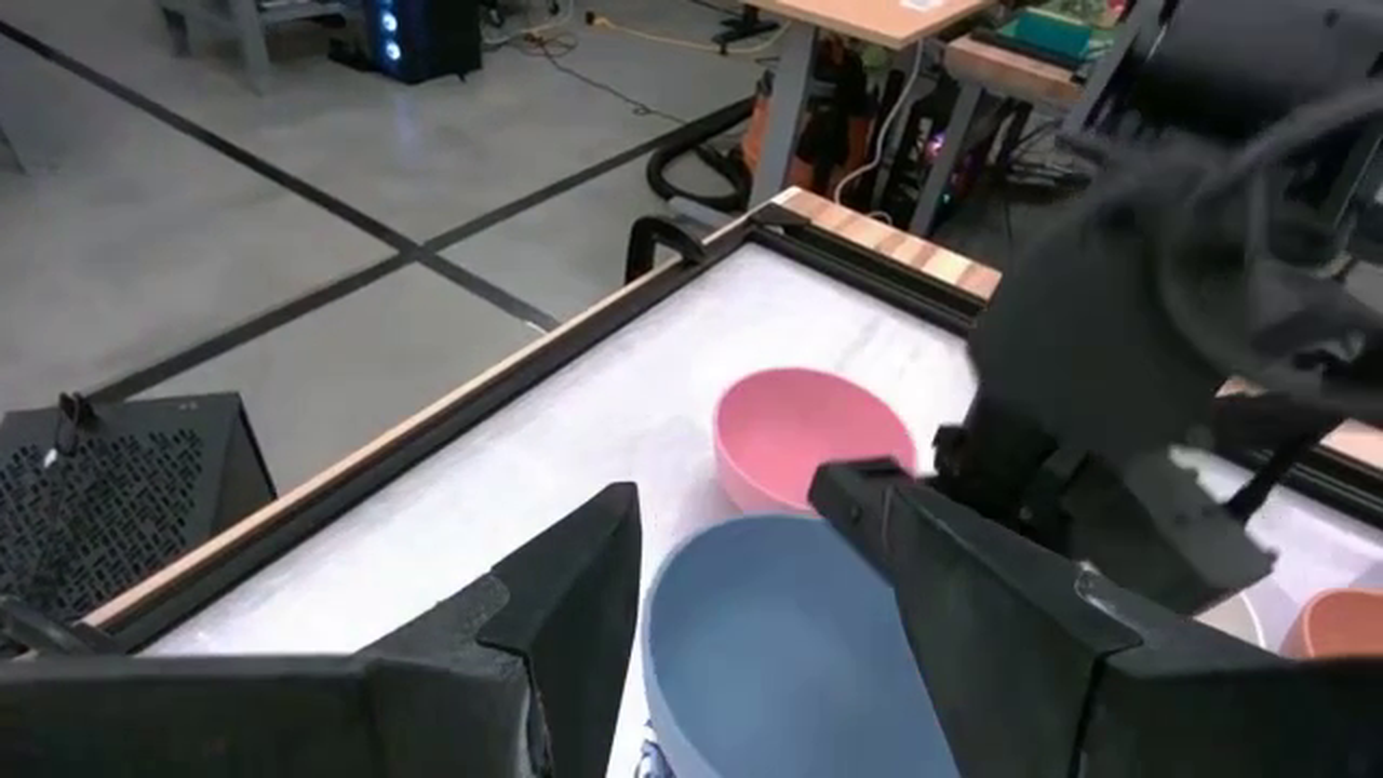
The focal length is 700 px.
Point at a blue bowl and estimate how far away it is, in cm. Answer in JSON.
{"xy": [781, 671], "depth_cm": 31.8}
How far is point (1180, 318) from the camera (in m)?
0.184
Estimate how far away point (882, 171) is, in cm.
313.1
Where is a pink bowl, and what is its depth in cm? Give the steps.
Position in the image: (800, 420)
Edges: (716, 439), (910, 439)
Apparent size = 910 - 716 = 194 px
Physical size ≈ 14.9 cm
Distance = focal length × physical size / apparent size = 700 × 14.9 / 194 = 53.8 cm
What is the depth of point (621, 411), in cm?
63.7
